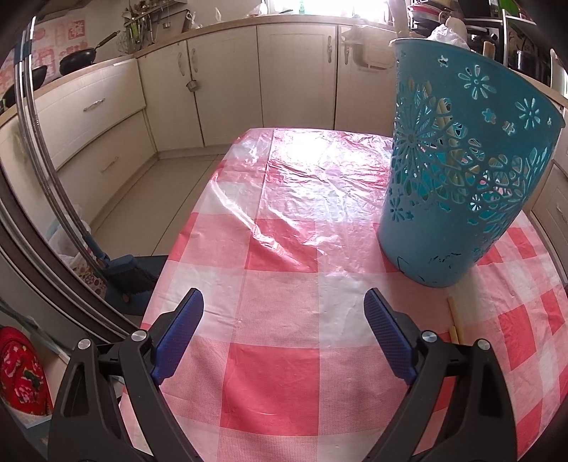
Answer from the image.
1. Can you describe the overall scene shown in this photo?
The view is of a kitchen, with a table covered in a shiny red, pink and white checked cloth in the foreground. A blue-green container with flower-shaped cutouts stands on the table, and thin wooden sticks lie near it. Pale cabinets and drawers line the background, with dark pans on the counter at the left.
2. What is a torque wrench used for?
It is used to tighten a bolt or nut to a specific torque.
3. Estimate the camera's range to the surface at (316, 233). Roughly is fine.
Estimated at 18 centimetres.
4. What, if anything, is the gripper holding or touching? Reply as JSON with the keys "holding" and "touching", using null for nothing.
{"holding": null, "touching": null}
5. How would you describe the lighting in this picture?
Bright, with glare on the tablecloth
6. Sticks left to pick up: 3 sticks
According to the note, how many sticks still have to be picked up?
There are 3 sticks left to pick up.
